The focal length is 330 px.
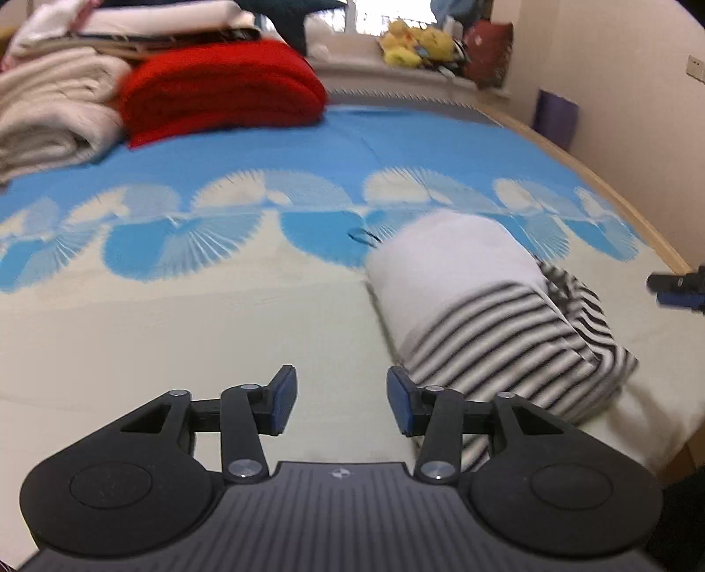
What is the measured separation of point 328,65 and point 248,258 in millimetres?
1115

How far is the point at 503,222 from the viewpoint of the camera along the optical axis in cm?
57.3

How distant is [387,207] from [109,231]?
1.630 feet

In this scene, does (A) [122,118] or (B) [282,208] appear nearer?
(B) [282,208]

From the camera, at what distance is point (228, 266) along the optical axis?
1.383 ft

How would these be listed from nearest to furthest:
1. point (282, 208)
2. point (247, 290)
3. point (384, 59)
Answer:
1. point (247, 290)
2. point (282, 208)
3. point (384, 59)

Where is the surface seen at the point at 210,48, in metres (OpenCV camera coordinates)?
(-0.359, -0.655, 0.640)

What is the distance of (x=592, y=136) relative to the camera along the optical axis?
1044 mm

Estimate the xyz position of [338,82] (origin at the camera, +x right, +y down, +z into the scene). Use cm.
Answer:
(-3.0, -87.7, 116.9)

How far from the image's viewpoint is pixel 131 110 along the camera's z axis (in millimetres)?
636

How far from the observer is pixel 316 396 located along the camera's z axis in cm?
30.5

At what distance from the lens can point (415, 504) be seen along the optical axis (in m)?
0.050

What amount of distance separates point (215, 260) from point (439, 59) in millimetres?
1453

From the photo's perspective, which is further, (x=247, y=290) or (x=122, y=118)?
(x=122, y=118)

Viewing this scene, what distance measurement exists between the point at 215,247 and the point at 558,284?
1.489 feet

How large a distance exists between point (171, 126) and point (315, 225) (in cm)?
59.6

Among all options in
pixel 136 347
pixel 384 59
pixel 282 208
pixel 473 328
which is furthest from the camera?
pixel 384 59

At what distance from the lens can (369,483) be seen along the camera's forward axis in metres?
0.056

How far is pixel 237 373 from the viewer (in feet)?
1.029

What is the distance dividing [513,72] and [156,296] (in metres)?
1.703

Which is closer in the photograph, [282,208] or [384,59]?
[282,208]

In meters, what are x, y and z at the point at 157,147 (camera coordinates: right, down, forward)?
(-0.499, -0.390, 0.710)

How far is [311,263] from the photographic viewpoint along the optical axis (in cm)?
43.8
